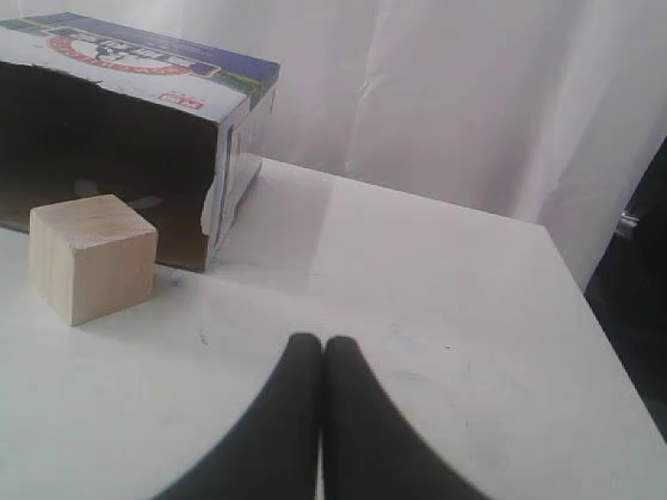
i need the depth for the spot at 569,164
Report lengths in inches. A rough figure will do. 31
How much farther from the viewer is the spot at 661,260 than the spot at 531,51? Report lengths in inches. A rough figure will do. 44
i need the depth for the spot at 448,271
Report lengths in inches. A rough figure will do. 23
